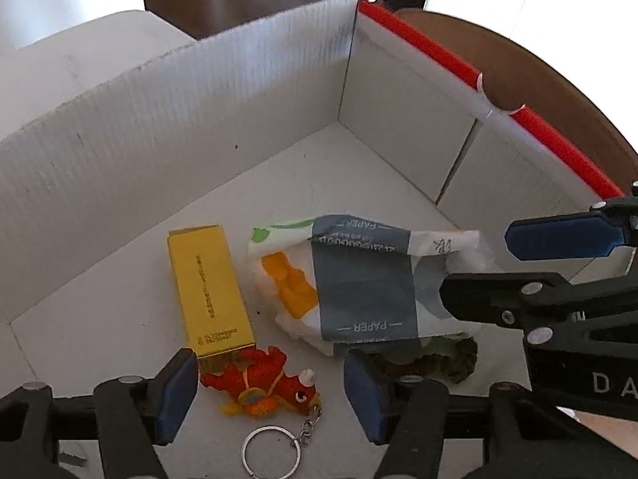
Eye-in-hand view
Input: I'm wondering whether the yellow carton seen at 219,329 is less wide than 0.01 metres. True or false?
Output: false
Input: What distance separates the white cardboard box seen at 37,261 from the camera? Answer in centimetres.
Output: It's roughly 21.7 centimetres from the lens.
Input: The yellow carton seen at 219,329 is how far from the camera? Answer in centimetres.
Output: Roughly 20.2 centimetres from the viewpoint.
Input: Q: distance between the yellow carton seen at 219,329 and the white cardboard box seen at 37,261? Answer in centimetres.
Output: It comes to 11.0 centimetres.
